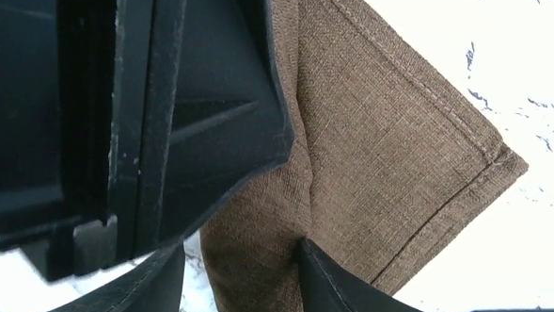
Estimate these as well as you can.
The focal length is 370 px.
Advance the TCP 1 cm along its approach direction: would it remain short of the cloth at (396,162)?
yes
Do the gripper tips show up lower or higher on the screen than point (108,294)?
higher
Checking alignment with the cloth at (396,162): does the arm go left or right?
right
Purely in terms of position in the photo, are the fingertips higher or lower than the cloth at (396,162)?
lower
